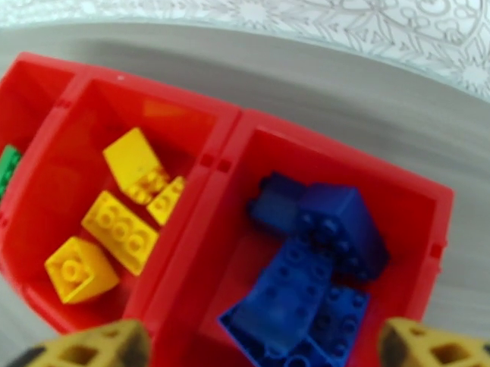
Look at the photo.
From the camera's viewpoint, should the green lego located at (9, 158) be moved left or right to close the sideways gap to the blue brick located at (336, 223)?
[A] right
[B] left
[A]
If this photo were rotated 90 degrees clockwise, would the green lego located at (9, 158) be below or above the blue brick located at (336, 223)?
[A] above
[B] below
[A]
